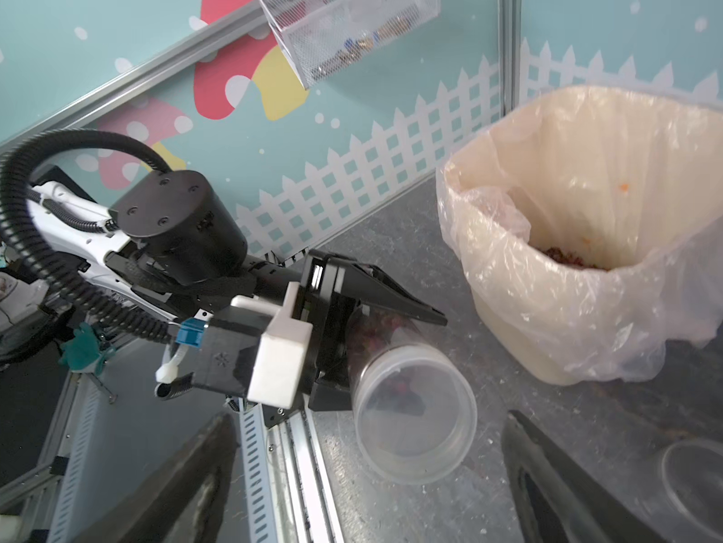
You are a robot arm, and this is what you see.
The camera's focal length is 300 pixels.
- Checking: how far is the point at (13, 274) from my camera right now? (in mm)
- ~1012 mm
- how far is the point at (131, 445) from the point at (709, 66) in real life
(in mm)
- ~1115 mm
- Tell me the distance from the camera to the point at (709, 66). (in mm)
- ~412 mm
- How much distance separates the camera from the point at (556, 129)? (in mm)
- ~349 mm
- 400 mm: is the point at (620, 352) farther than that from the camera?
- No
- What's the camera depth reading for the point at (596, 287)? (in mm)
- ~201 mm
